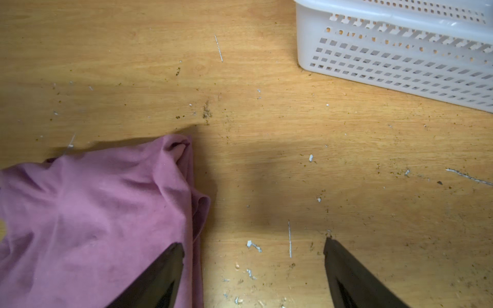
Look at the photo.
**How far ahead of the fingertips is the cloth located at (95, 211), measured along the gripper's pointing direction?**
Roughly 60 mm.

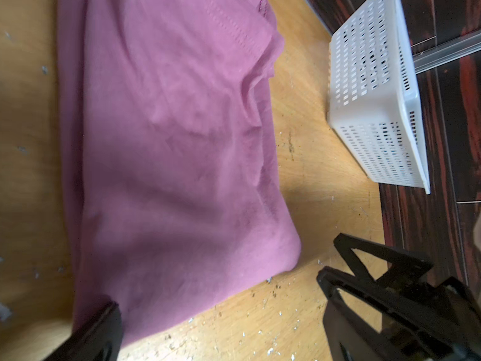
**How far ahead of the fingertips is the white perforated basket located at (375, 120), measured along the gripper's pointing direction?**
Roughly 240 mm.

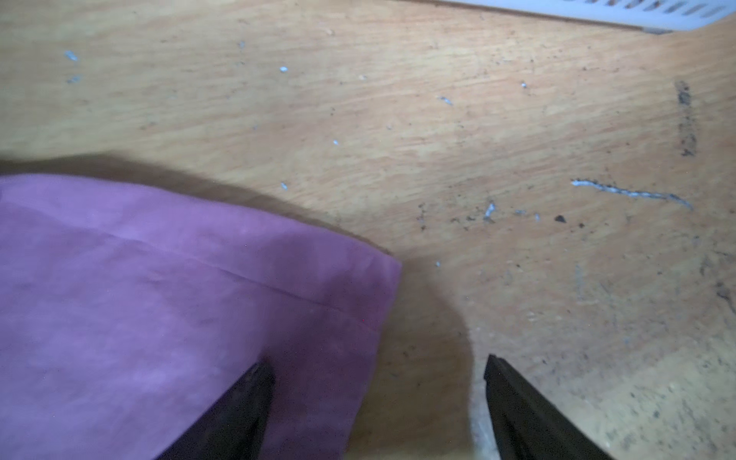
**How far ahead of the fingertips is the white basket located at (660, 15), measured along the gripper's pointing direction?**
Roughly 103 mm.

